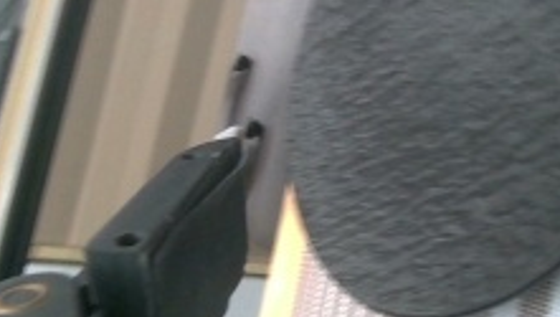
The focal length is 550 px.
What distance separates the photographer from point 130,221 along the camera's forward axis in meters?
0.077

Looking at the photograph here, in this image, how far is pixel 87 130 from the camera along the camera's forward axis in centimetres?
121.7

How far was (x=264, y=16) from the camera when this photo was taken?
202.9 centimetres

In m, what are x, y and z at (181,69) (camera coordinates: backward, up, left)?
(-1.295, 0.202, 0.217)

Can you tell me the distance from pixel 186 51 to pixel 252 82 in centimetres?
71.3

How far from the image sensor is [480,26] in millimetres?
202

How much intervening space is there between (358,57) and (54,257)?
1084mm

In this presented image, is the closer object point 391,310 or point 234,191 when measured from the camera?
point 234,191

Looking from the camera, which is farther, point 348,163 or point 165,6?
point 165,6

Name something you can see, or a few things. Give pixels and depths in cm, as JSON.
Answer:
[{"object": "plate", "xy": [500, 74], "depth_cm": 18.9}]

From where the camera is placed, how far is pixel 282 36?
1844 millimetres

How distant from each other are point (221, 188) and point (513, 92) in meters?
0.132

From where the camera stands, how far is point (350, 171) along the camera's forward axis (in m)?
0.250

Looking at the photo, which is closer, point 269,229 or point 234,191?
point 234,191

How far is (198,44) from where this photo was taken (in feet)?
4.293

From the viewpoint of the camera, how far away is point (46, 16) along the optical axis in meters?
1.136

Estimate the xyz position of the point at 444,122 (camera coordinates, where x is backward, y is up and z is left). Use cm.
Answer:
(-20.9, 1.4, -6.5)

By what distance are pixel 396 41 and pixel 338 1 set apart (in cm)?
5.2
